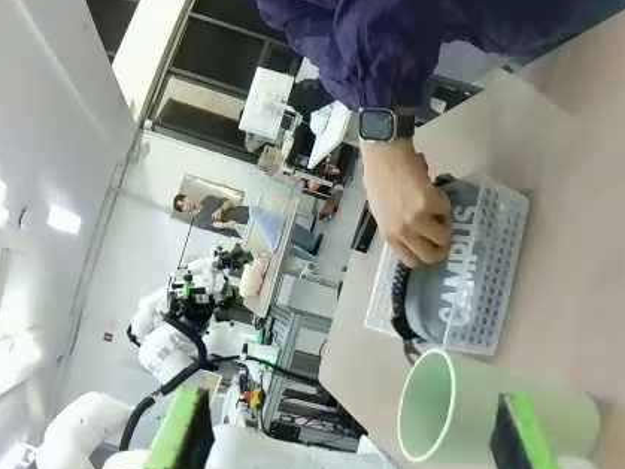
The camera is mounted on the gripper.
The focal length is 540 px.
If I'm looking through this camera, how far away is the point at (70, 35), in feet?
10.9 feet.
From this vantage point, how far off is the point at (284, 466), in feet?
3.3 feet.
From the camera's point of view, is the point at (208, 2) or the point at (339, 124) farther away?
The point at (208, 2).
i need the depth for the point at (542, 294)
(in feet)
1.8 feet.
